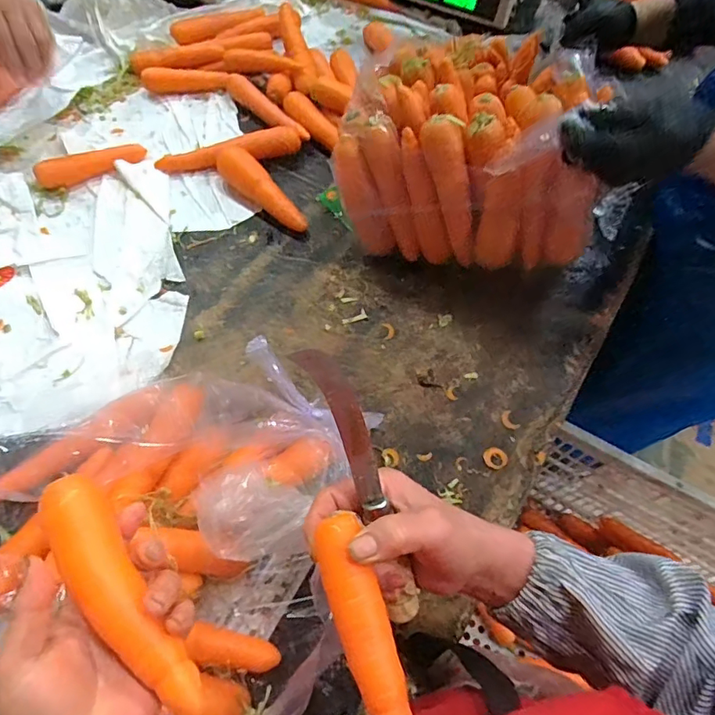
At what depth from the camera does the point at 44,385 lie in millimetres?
544

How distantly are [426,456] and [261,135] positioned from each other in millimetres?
495

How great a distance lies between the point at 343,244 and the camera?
66.8cm

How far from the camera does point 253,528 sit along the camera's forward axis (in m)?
0.389

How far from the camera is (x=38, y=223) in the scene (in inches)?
25.70

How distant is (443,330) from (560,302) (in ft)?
0.497

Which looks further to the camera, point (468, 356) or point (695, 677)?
point (468, 356)

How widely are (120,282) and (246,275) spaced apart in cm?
15.3

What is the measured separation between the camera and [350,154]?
21.78 inches

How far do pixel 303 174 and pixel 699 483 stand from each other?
53.65 inches

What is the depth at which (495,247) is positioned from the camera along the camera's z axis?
57.4 centimetres

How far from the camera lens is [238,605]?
45.5cm

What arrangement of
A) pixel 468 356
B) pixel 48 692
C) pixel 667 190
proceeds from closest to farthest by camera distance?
1. pixel 48 692
2. pixel 468 356
3. pixel 667 190

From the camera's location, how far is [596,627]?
32.0 centimetres

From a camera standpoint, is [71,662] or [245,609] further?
[245,609]

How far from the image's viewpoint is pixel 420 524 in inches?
11.40

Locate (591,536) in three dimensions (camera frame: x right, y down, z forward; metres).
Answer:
(0.452, 0.346, 0.974)

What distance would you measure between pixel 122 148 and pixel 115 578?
60.7cm

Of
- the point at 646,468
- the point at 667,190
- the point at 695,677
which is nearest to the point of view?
the point at 695,677

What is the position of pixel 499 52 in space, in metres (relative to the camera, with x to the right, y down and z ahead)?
(0.181, -0.390, 0.642)

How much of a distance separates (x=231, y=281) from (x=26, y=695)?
0.460 m

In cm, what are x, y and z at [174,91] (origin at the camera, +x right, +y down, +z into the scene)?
(-28.9, -41.8, 79.1)

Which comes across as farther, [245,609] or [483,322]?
[483,322]
